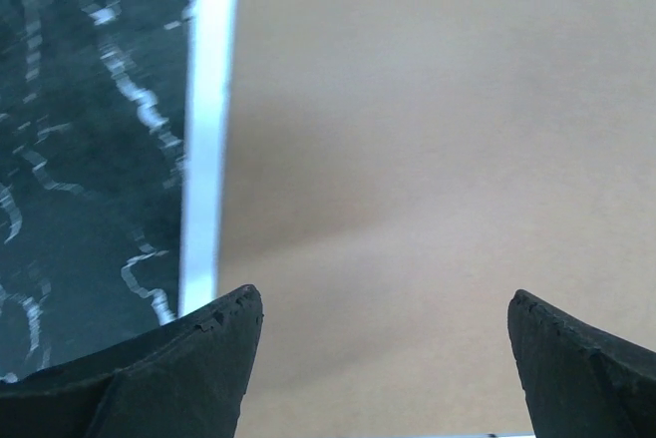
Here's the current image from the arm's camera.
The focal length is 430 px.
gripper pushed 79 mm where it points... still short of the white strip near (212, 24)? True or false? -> true
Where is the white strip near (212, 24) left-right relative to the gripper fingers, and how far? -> 79 mm to the left, roughly.
